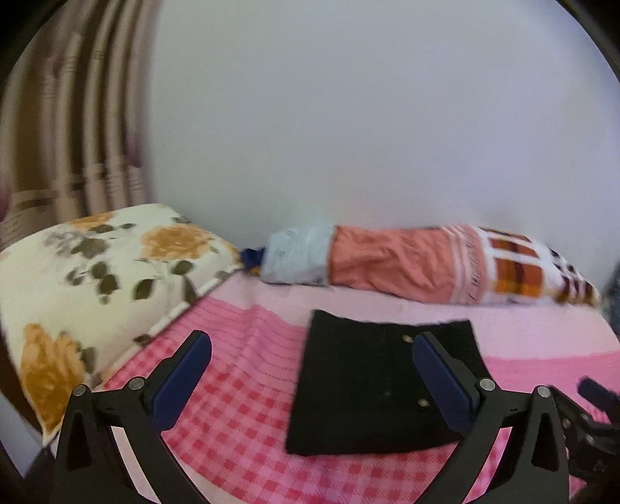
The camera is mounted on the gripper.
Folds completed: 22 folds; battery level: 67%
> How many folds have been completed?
22 folds have been completed.
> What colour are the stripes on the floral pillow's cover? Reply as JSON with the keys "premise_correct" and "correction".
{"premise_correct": false, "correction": "The pillow's cover has a pattern of yellow-orange flowers and dark leaves, not stripes."}
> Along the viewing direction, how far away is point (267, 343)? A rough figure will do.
Approximately 0.36 metres
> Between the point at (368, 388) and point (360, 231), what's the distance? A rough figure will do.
Approximately 0.40 metres
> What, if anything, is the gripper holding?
The gripper isn't holding anything; its fingers are open.
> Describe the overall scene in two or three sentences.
A bed with a pink and white checked cover stands against a plain pale wall, with a floral pillow on the left and a row of rolled or folded fabrics along the back. A dark folded cloth lies in the middle of the bed. Two black gripper fingers with blue pads reach in from the bottom of the view.
